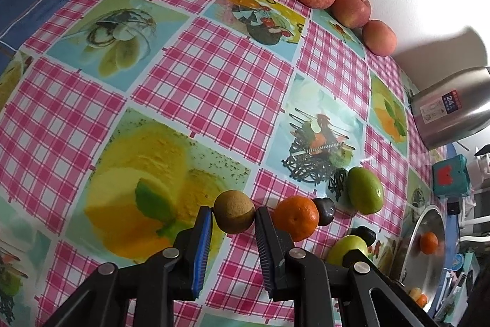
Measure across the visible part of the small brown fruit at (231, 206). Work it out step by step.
Physical span ≈ 2.6 cm
Edges: (226, 191), (242, 232)
Span in pixels = √((242 - 226)² + (232 - 191)²) = 44 px
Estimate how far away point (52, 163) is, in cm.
12.8
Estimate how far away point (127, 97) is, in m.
0.160
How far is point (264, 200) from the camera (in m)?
0.177
